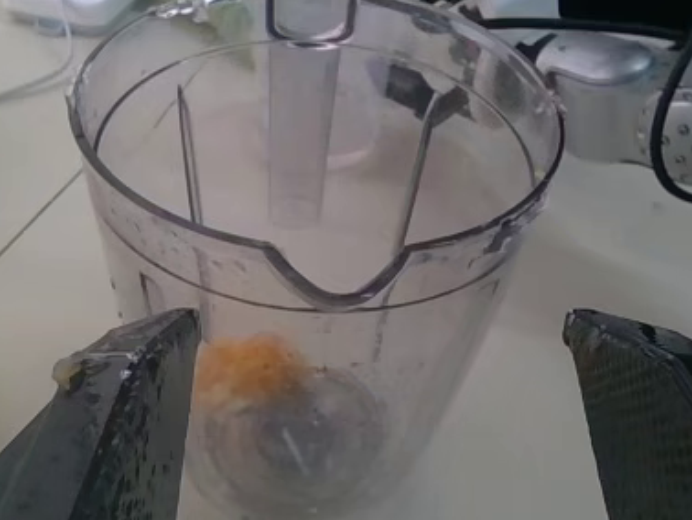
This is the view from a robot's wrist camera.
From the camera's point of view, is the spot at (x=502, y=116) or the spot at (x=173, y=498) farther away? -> the spot at (x=502, y=116)
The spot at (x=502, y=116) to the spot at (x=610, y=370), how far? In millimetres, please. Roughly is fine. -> 129 mm
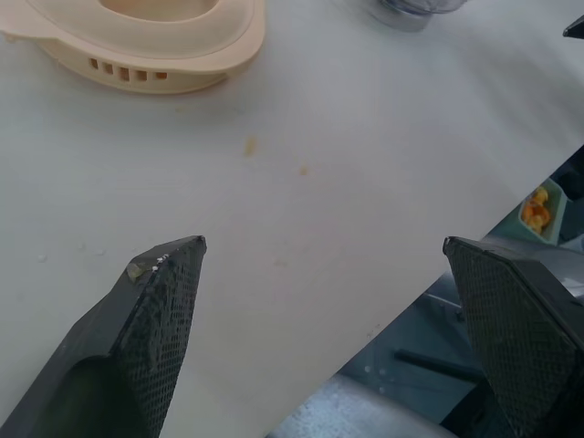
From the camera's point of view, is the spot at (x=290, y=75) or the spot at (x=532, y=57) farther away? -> the spot at (x=532, y=57)
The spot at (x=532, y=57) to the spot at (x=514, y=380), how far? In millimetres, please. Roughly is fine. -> 363 mm
